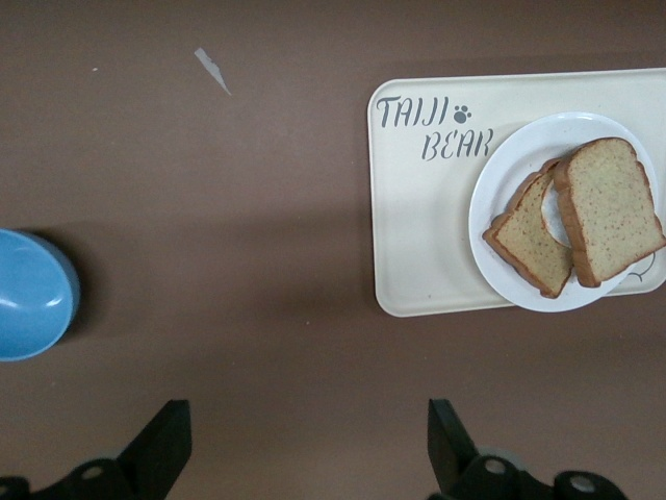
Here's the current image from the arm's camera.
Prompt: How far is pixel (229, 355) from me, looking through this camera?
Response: Roughly 47.8 centimeters

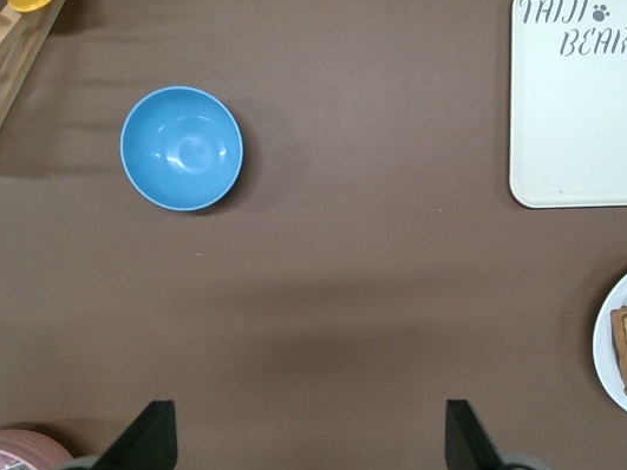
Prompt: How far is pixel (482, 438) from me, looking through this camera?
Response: Roughly 11.9 centimeters

